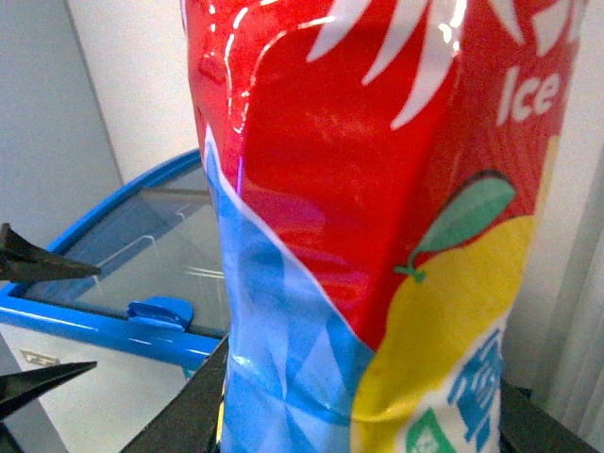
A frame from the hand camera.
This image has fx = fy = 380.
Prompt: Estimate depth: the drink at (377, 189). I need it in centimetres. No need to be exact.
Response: roughly 5 centimetres

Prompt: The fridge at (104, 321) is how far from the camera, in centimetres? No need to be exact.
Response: roughly 48 centimetres

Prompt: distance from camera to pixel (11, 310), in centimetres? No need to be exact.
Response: roughly 50 centimetres

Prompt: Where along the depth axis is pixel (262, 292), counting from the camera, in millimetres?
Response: roughly 61 millimetres

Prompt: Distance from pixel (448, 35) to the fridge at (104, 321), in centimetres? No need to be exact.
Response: roughly 53 centimetres

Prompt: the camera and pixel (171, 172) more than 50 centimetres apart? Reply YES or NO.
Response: YES

